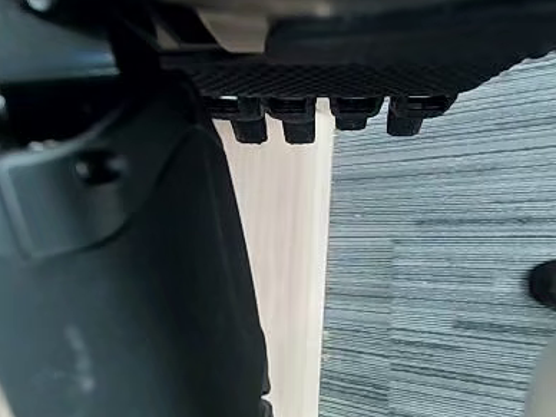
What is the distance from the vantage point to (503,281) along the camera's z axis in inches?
20.60

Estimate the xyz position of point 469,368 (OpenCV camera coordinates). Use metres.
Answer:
(0.253, 0.213, 0.533)

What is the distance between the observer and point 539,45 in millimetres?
58

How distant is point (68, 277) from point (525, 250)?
1.874 feet

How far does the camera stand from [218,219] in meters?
0.07

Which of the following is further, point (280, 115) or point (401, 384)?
point (401, 384)

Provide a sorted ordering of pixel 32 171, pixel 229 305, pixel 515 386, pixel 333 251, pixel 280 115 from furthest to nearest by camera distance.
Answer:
pixel 333 251 → pixel 515 386 → pixel 280 115 → pixel 229 305 → pixel 32 171

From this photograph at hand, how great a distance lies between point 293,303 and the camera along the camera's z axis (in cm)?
63.8

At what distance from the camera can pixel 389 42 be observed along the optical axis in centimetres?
5.6

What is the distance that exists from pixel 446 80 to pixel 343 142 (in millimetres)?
638

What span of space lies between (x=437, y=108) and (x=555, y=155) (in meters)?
0.52

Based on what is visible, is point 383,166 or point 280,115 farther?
point 383,166

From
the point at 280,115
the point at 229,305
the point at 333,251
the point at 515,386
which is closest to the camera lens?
the point at 229,305

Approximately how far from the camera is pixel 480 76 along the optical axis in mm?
68

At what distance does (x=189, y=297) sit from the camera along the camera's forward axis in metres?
0.06

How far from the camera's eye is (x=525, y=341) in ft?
1.64

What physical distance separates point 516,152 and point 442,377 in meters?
0.32

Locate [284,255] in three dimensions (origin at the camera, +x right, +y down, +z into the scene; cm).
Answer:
(1.0, 6.9, 63.1)

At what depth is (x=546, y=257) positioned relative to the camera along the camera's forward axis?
0.50m

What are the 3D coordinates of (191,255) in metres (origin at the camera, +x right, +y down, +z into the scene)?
(-0.012, 0.007, 0.064)

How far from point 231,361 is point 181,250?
2.3 cm

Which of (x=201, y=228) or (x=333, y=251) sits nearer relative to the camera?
(x=201, y=228)

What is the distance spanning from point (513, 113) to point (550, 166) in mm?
88
